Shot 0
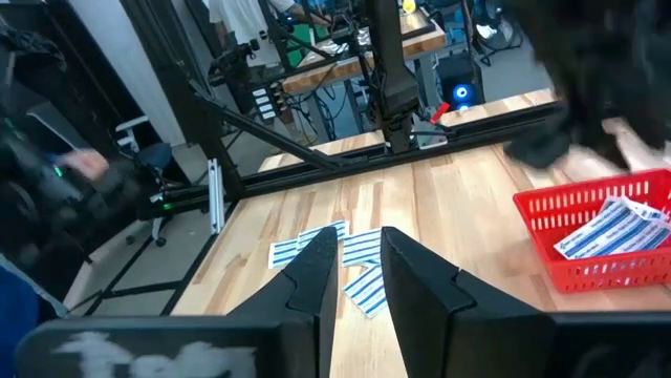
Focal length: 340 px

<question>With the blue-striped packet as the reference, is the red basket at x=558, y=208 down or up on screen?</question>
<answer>up</answer>
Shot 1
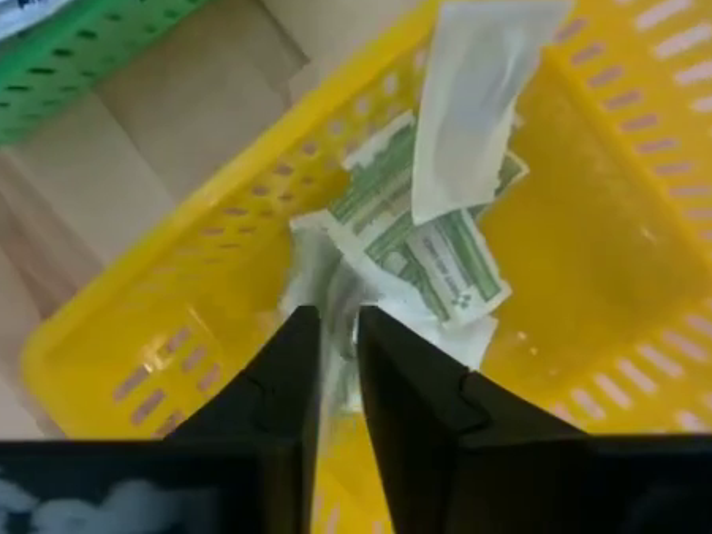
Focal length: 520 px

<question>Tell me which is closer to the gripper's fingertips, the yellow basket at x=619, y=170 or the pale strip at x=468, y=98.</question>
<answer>the pale strip</answer>
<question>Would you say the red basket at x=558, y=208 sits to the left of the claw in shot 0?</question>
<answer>nope</answer>
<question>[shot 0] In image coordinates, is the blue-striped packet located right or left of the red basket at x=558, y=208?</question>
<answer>left</answer>
